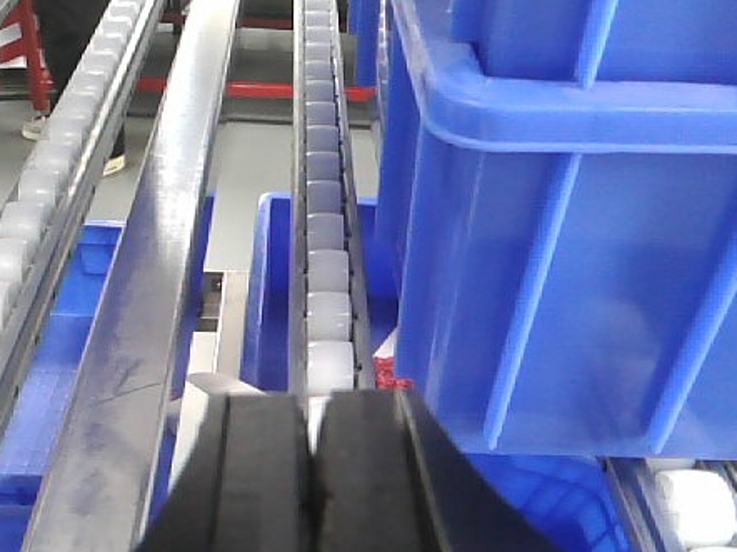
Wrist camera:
The scene depth at the spot at column 474, row 167 is 26 cm.
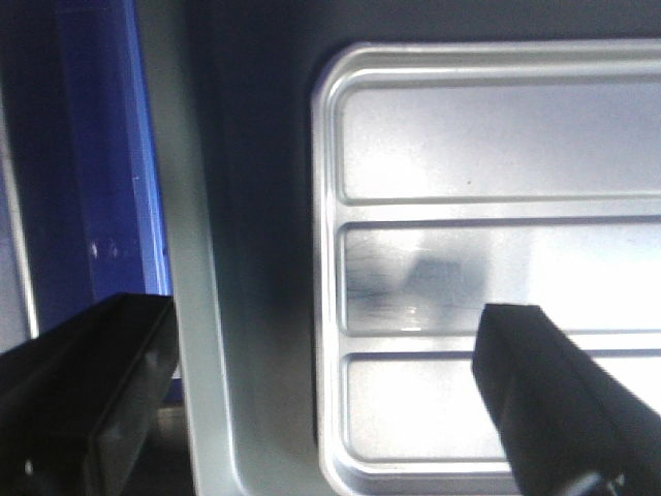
The scene depth at the spot at column 291, row 193 is 15 cm.
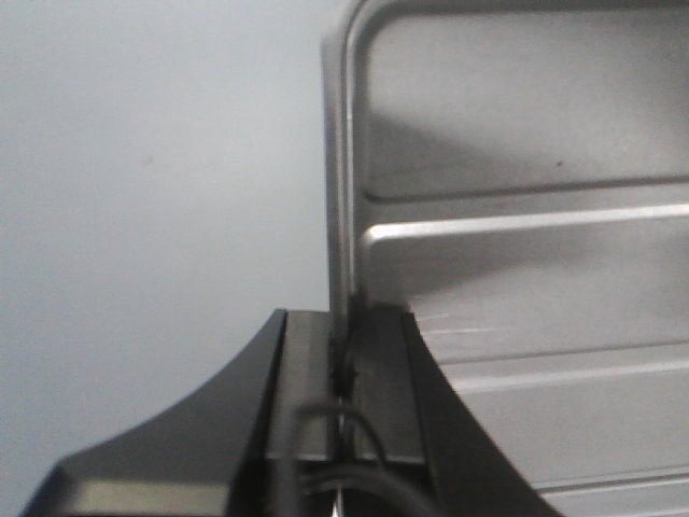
The scene depth at the spot at column 200, row 400 is 8 cm.
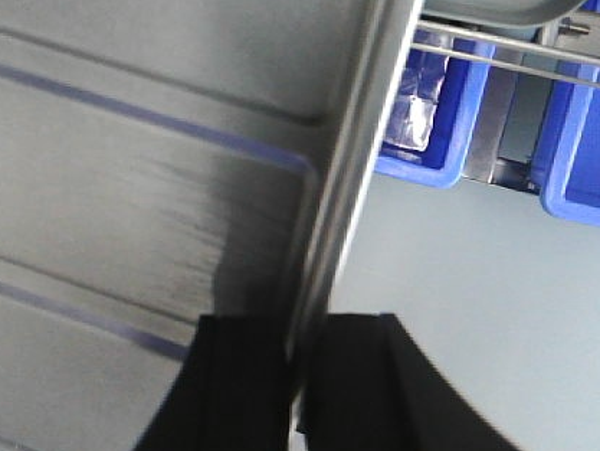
The scene depth at the spot at column 7, row 156 is 14 cm.
